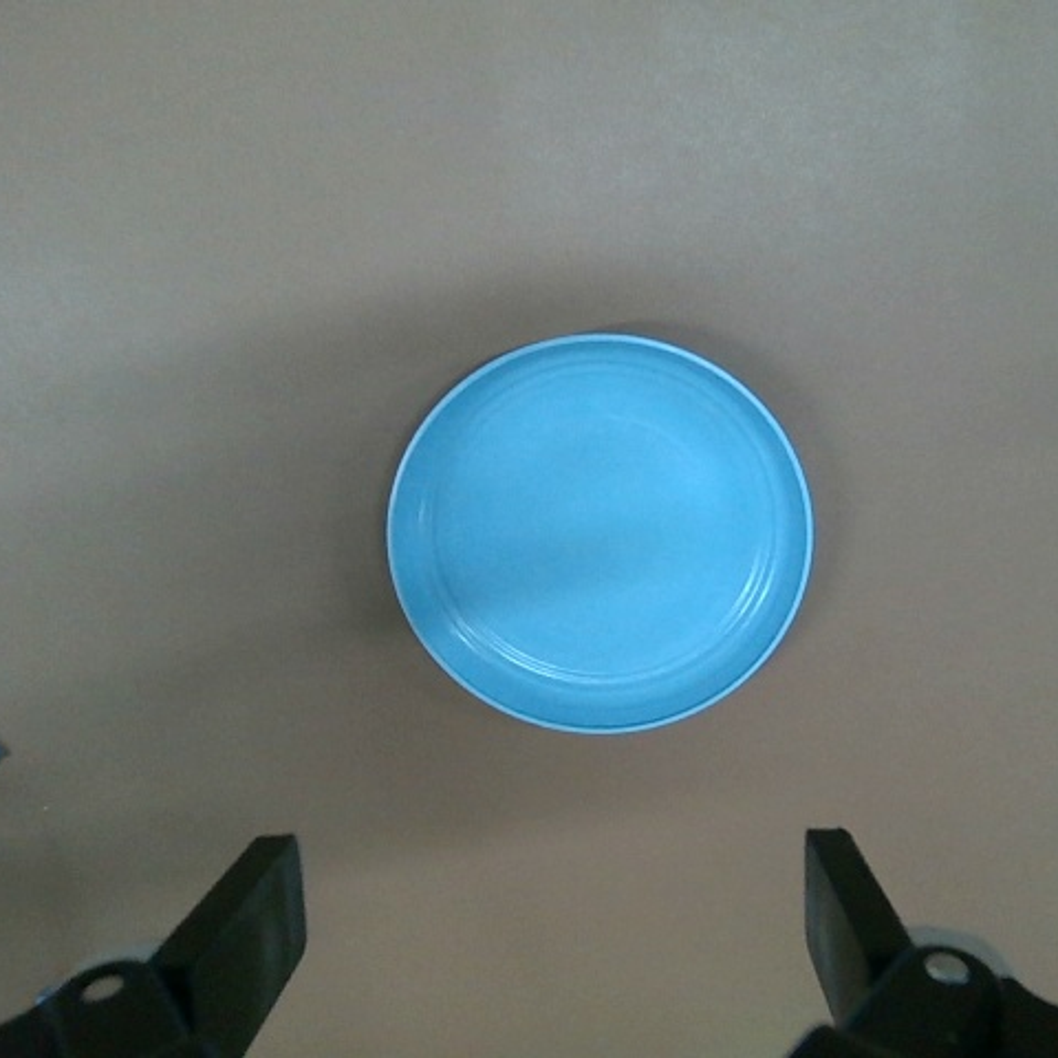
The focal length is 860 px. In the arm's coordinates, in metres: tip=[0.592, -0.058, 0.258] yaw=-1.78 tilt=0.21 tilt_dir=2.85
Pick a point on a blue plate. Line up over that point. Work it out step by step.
Blue plate: pixel (600, 532)
Where the gripper would land: (593, 484)
Error right in the image ~ 0.002 m
Error up in the image ~ -0.024 m
Image right, in the arm's axes = (cos(yaw), sin(yaw)) = (cos(-1.78), sin(-1.78)) = (-0.208, -0.978)
Image up, in the arm's axes = (-sin(yaw), cos(yaw)) = (0.978, -0.208)
Move = error right * image right + error up * image up = 0.002 * (-0.208, -0.978) + (-0.024) * (0.978, -0.208) = (-0.024, 0.003) m
Target = tip + move = (0.592, -0.058) + (-0.024, 0.003) = (0.568, -0.055) m
Distance to move = sqrt((-0.024)**2 + 0.003**2) = 0.024 m
Lined up already (within 0.02 m)? 0.024 >= 0.02, so no
